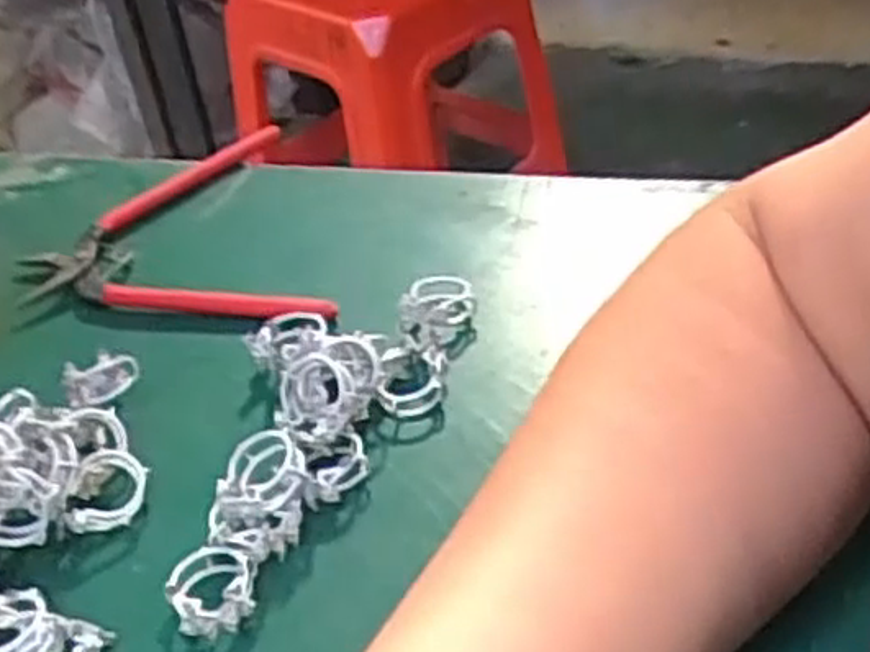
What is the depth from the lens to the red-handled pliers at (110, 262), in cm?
49.6
